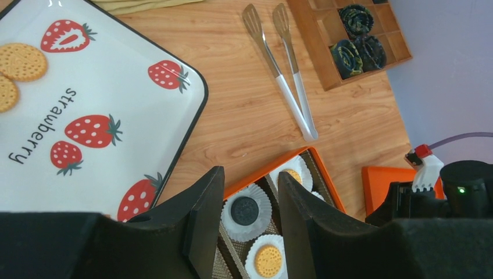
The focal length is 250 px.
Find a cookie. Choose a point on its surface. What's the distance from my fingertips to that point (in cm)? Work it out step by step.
Where the fingertips would meet: pixel (249, 173), depth ≈ 14.9 cm
Cookie: pixel (22, 59), depth ≈ 30.2 cm
Forward = object depth - fingertip depth = 30.2 - 14.9 = 15.3 cm
Right of the fingertips ≈ -27.7 cm
Down from the fingertips ≈ -11.9 cm
Total distance = sqrt(forward^2 + right^2 + down^2) = sqrt(15.3^2 + (-27.7)^2 + (-11.9)^2) = 33.8 cm
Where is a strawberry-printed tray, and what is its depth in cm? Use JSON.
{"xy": [98, 124], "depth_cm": 33.7}
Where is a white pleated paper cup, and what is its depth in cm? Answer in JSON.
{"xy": [242, 233], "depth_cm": 38.7}
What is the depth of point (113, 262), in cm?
3.8
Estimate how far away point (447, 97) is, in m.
0.664
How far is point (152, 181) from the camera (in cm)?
35.3
